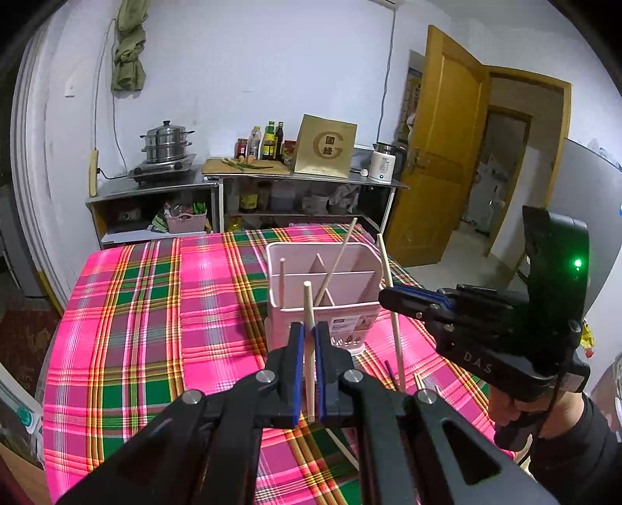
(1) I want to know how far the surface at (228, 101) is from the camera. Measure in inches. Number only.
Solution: 44.9
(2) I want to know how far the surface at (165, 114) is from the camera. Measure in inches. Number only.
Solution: 41.1
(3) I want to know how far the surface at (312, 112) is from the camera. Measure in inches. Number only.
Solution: 52.5
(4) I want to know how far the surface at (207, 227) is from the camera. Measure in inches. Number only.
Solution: 45.1
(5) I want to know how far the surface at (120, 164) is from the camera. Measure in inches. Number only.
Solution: 41.6
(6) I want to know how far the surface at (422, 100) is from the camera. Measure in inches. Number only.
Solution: 43.1
